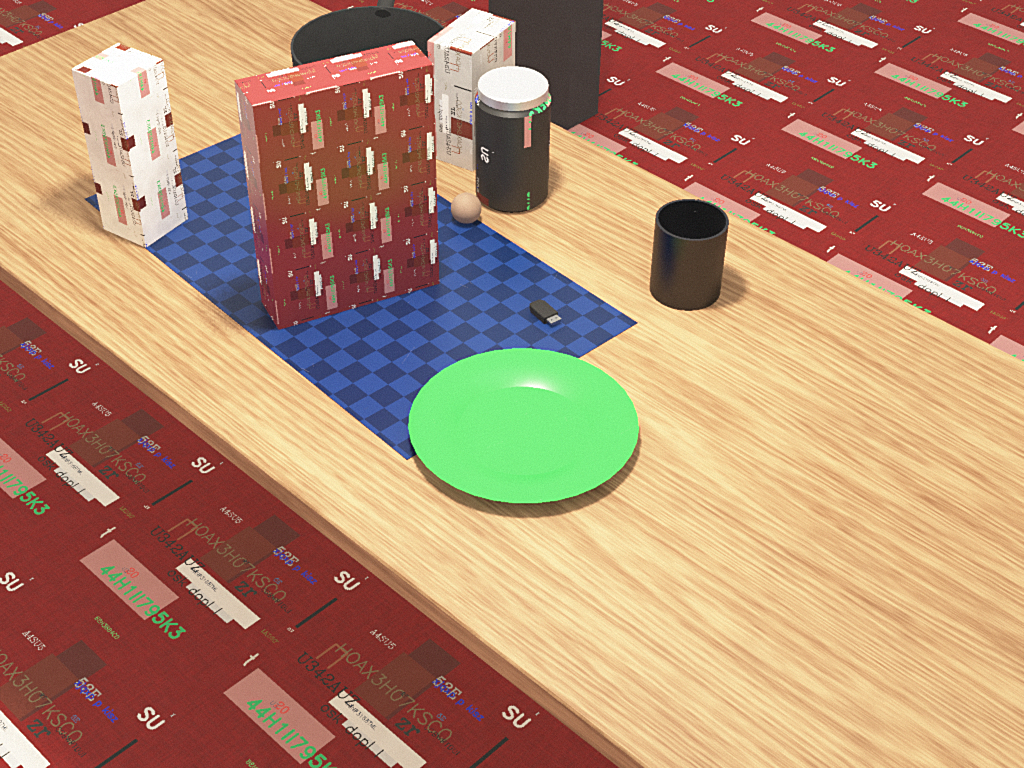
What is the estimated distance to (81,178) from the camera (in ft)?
6.078

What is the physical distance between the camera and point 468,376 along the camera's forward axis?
1.555 meters

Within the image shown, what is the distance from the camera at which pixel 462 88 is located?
5.918 feet

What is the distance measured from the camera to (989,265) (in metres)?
2.799

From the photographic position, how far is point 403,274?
1.661 metres

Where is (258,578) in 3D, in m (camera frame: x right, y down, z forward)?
(-0.369, 0.283, 2.195)

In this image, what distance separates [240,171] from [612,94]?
1545 millimetres

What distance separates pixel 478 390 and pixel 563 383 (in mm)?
88

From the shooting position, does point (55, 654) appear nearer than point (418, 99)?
No

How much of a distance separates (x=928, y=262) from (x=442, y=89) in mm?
1311

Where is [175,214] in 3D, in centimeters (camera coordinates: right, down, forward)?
(-39.3, -19.8, 176.3)

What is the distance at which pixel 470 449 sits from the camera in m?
1.483

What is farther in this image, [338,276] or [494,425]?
[338,276]

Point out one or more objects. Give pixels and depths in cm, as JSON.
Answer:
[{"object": "box", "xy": [131, 143], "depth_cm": 165.6}]

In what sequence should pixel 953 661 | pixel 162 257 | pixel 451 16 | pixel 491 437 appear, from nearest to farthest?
1. pixel 953 661
2. pixel 491 437
3. pixel 162 257
4. pixel 451 16

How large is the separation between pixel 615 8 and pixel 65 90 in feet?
6.020

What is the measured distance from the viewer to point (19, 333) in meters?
2.620

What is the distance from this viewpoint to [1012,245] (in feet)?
9.344
